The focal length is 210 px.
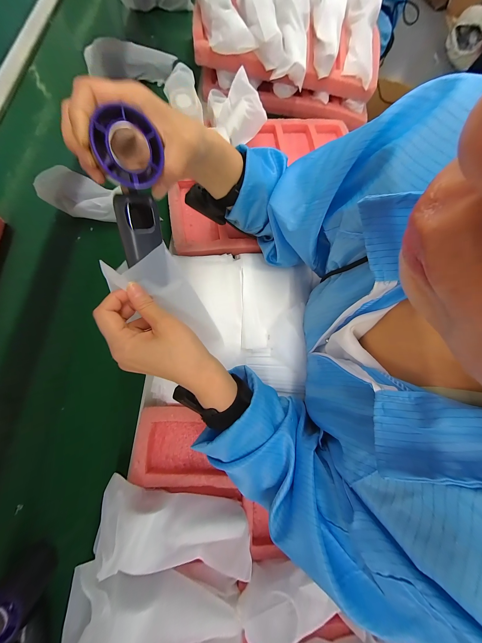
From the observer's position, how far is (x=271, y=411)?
0.24 metres

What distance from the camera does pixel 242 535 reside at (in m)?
0.26

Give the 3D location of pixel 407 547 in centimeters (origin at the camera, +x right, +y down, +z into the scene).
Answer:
(11.0, 15.0, 13.8)

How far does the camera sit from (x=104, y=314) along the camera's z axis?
191 mm

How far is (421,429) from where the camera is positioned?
144 mm

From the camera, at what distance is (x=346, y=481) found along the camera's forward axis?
0.19 meters

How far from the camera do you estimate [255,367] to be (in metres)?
0.35

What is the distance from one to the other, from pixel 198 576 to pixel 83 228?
572 millimetres

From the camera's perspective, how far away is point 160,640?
21.0cm

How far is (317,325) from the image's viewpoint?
30.1 cm

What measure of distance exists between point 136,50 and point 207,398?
0.76 metres

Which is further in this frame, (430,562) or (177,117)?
(177,117)

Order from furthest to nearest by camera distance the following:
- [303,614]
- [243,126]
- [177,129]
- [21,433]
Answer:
[243,126] → [21,433] → [303,614] → [177,129]

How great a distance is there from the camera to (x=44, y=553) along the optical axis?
0.868ft

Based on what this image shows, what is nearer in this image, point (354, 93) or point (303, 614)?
point (303, 614)

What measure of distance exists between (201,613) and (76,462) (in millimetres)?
248

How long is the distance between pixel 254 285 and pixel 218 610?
1.368 feet

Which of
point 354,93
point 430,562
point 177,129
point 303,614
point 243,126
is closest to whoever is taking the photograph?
point 430,562

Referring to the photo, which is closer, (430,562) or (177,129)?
(430,562)

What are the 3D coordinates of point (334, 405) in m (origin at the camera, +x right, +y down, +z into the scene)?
(0.111, 0.100, 0.248)

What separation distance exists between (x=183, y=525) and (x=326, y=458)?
0.622ft

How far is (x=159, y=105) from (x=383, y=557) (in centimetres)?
40.0

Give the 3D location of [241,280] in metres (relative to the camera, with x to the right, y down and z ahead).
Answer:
(0.001, -0.073, 0.373)
